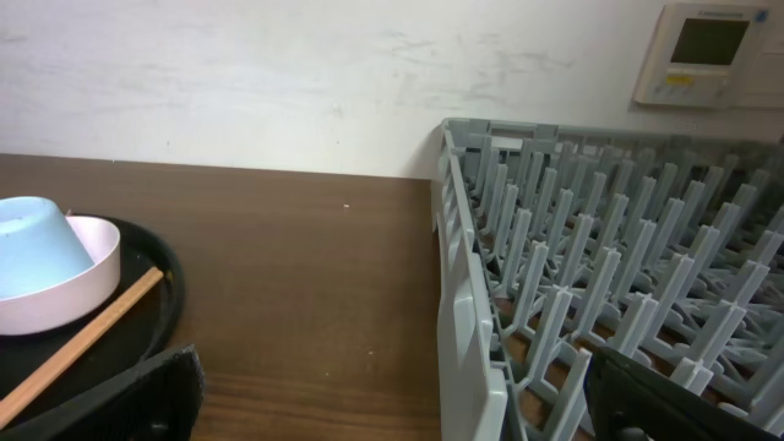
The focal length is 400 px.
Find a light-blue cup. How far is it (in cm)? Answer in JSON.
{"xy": [44, 256], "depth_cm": 30.4}
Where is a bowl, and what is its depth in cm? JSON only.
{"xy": [37, 311], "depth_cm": 29.7}
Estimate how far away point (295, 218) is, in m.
0.50
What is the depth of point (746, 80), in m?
0.54
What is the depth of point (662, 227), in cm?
39.8
